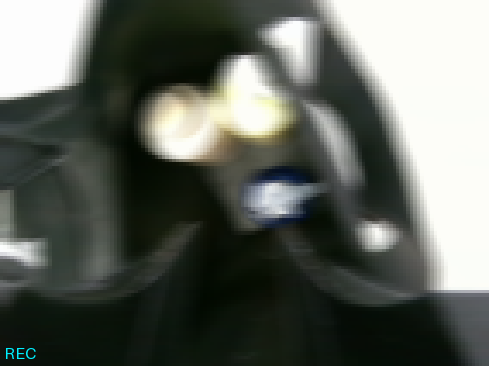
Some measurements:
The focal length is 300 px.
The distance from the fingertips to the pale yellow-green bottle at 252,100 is 14.2 centimetres.
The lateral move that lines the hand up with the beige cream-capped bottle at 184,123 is 4.6 centimetres to the left.
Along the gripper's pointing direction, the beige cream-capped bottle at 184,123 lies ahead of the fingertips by 11.9 centimetres.
